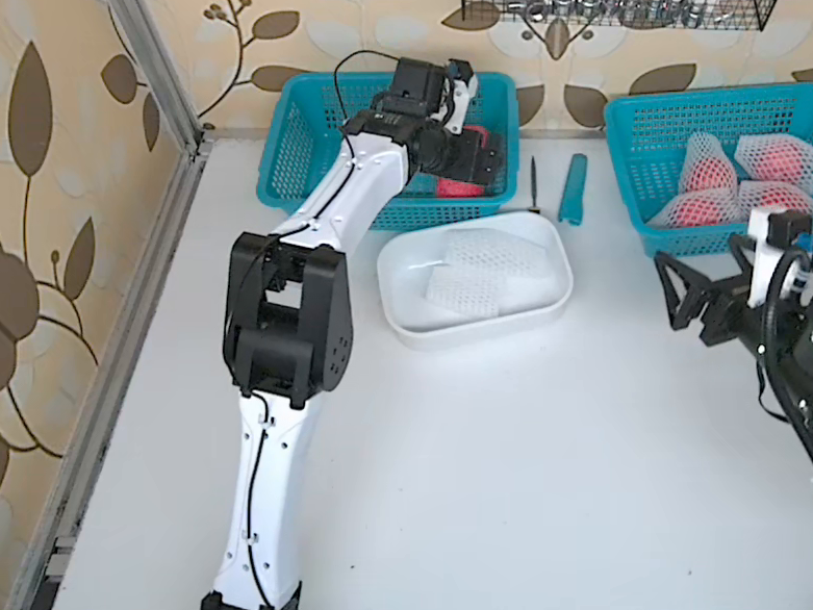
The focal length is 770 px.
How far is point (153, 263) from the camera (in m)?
1.136
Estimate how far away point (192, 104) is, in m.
1.239
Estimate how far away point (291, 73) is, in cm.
116.4
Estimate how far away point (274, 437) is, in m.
0.636
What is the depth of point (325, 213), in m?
0.664
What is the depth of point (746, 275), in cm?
72.7
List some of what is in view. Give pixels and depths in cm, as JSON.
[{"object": "teal knife sheath", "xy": [569, 209], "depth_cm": 114.0}]
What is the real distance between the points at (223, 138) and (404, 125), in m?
0.578
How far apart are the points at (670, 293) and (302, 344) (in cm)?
35.3
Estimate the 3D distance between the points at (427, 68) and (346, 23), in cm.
32.3
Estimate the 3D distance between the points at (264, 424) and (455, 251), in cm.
40.3
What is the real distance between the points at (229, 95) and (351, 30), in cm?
25.3
